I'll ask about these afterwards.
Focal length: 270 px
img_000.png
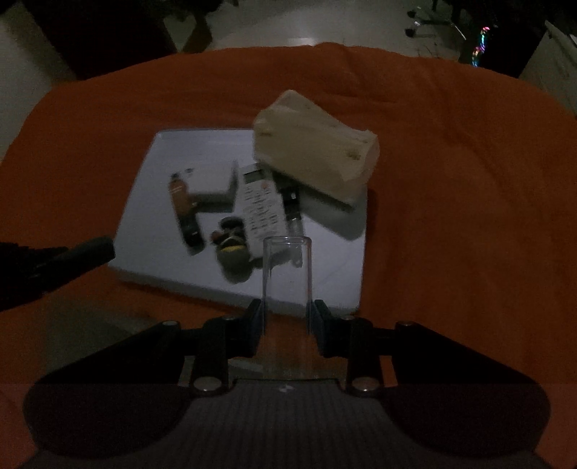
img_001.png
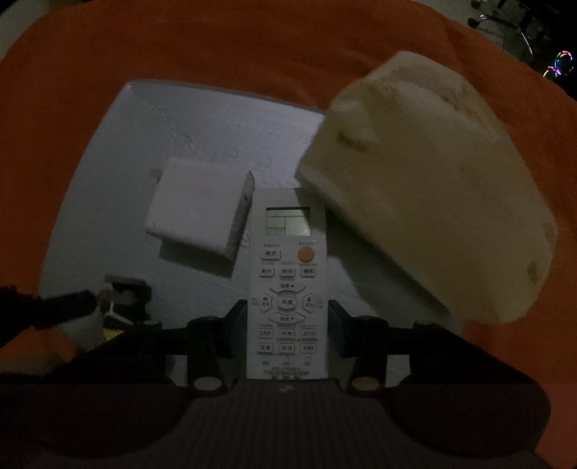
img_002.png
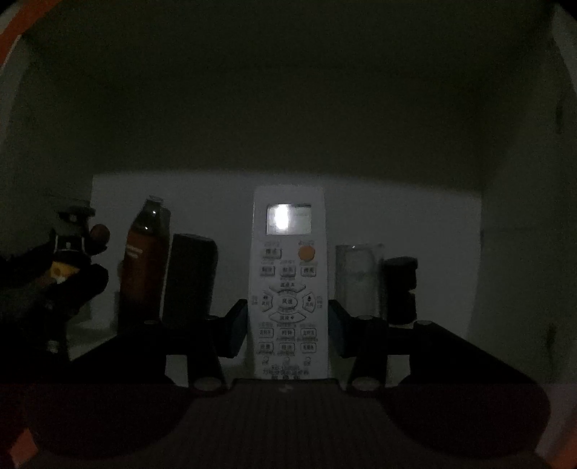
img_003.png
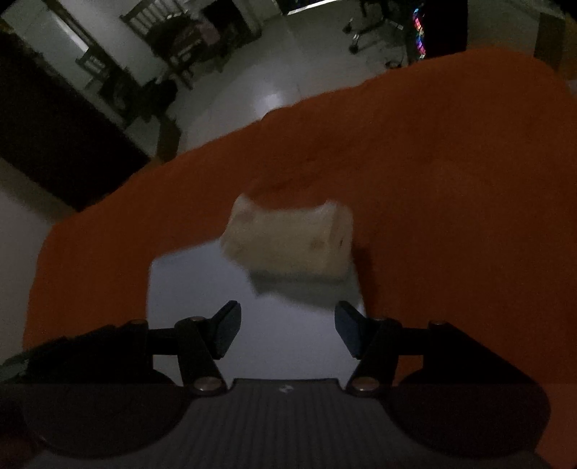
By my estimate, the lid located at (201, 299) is 38.8 cm from the camera.
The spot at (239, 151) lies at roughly 52.0 cm from the camera.
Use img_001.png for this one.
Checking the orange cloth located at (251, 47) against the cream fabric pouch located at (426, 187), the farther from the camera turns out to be the orange cloth.
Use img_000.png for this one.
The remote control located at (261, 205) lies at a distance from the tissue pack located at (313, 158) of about 8.6 cm.
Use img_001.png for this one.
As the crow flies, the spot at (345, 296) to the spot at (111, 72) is 39.9 cm.
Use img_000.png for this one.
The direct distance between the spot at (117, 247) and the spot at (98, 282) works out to 8.1 cm.
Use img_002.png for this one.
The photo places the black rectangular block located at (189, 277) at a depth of 17.8 cm.
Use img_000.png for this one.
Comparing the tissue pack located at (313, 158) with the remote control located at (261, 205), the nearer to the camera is the tissue pack.
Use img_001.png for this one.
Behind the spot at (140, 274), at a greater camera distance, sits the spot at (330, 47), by 7.2 cm.
